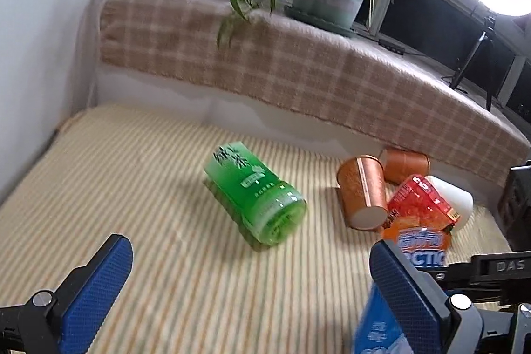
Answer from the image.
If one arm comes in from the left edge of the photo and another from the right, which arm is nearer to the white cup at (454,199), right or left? Right.
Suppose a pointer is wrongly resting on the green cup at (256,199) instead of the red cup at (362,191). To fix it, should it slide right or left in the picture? Right.
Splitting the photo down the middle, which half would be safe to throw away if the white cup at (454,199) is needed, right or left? Left.
